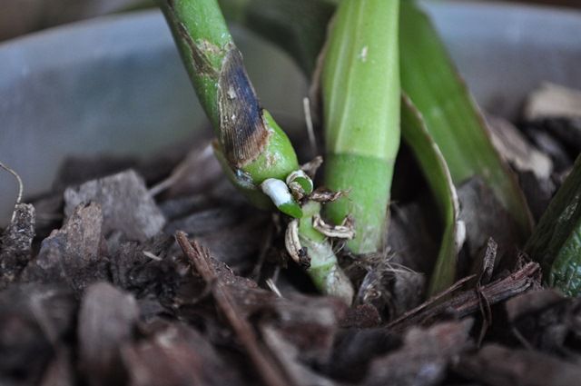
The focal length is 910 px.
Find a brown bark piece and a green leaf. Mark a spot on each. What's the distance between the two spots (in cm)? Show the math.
Brown bark piece: at (120, 205), depth ≈ 17.2 cm
Green leaf: at (439, 194), depth ≈ 17.8 cm
Difference across the image ≈ 6.2 cm
Depth difference = 17.8 − 17.2 = 0.6 cm
Distance = √(difference across the image² + depth difference²) = √(6.2² + 0.6²) = 6.2 cm
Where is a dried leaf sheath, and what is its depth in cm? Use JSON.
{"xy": [239, 113], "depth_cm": 15.4}
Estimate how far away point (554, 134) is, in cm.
21.7
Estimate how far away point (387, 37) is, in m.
0.17
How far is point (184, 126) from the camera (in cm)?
22.4
